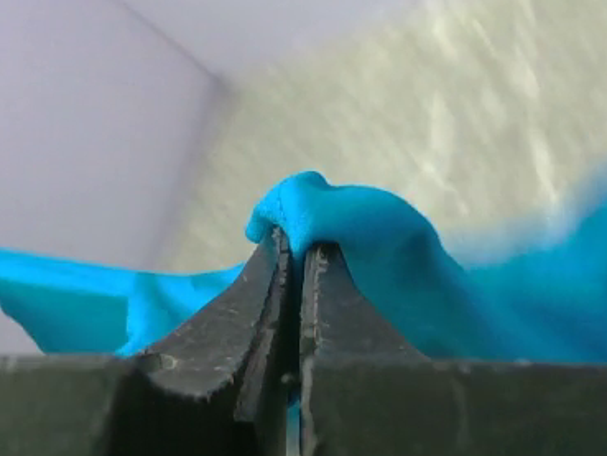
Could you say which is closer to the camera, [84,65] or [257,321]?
[257,321]

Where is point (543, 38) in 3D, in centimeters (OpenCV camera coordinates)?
(25.1, -19.7, 64.9)

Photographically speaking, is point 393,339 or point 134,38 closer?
point 393,339

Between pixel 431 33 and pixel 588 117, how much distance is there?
0.277 m

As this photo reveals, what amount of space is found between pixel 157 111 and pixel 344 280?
98.4 centimetres

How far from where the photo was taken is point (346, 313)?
0.309ft

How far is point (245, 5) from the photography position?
35.89 inches

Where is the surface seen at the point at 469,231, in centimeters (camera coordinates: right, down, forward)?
(15.7, 0.3, 61.0)

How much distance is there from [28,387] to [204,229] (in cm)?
93.1

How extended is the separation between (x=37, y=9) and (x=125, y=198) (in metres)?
0.303

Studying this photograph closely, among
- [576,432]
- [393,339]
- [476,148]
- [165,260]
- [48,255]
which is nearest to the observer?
[576,432]

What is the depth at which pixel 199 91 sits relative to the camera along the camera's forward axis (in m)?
1.103

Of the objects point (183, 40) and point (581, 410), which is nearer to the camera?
point (581, 410)

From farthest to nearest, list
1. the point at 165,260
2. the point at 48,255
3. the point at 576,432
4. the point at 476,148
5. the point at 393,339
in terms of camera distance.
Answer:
the point at 165,260 → the point at 48,255 → the point at 476,148 → the point at 393,339 → the point at 576,432

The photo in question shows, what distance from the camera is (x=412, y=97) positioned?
75.6 cm

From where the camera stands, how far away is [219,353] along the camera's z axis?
0.080 m

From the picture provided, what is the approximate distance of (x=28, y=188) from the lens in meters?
0.895

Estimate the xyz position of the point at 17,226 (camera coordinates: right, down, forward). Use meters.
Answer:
(-0.384, -0.003, 0.882)

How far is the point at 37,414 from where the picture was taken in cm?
3.4

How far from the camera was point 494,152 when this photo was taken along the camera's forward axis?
630 millimetres

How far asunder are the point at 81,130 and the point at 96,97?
5.7cm

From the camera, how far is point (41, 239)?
35.57 inches

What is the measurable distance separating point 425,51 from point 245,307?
0.738 meters
